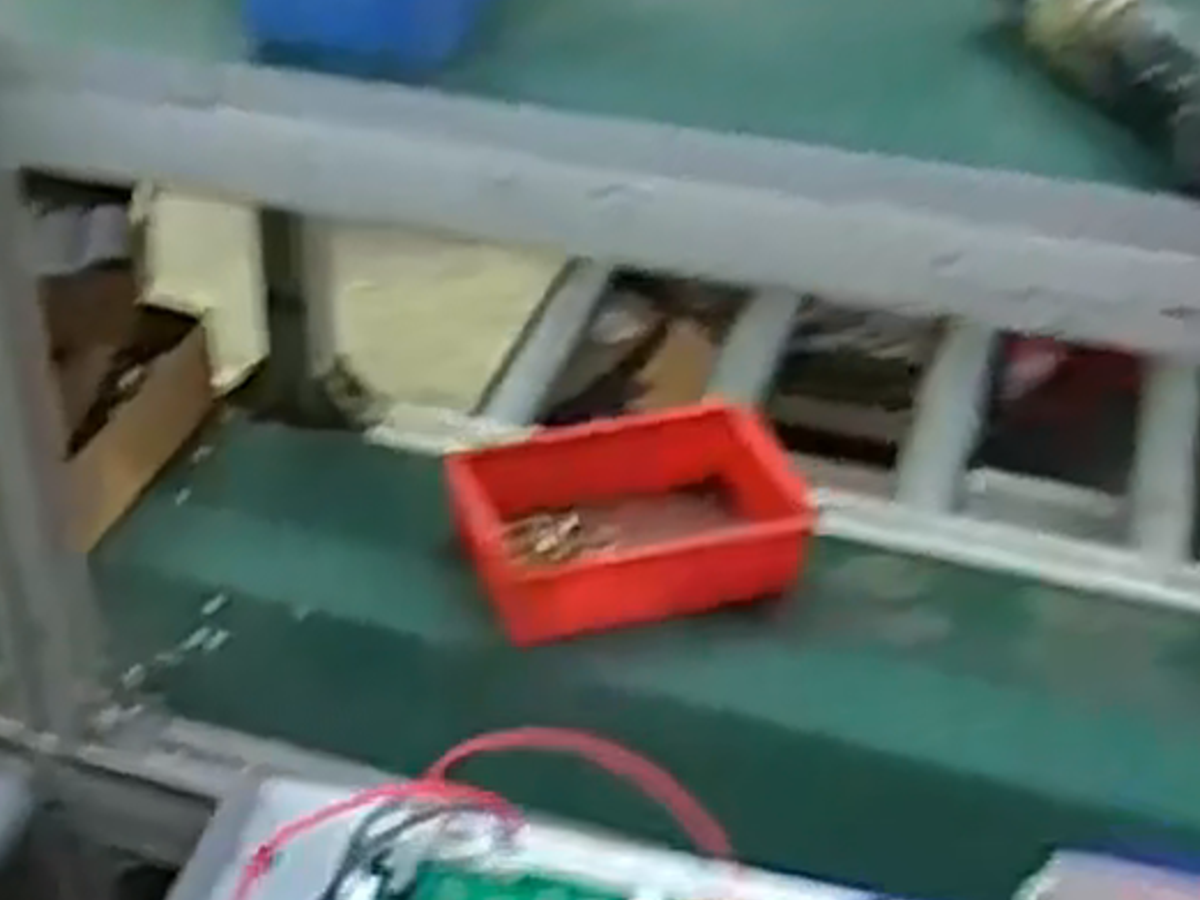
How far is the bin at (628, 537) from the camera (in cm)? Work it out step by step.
Edge pixels: (464, 551), (807, 486)
True span ≈ 21.6 cm
Span in pixels = √((807 - 464)² + (551 - 486)²) = 349 px
Focal length ≈ 1750 px
Distance from the camera = focal length · true span / span in pixels = 1750 · 21.6 / 349 = 108.3 cm
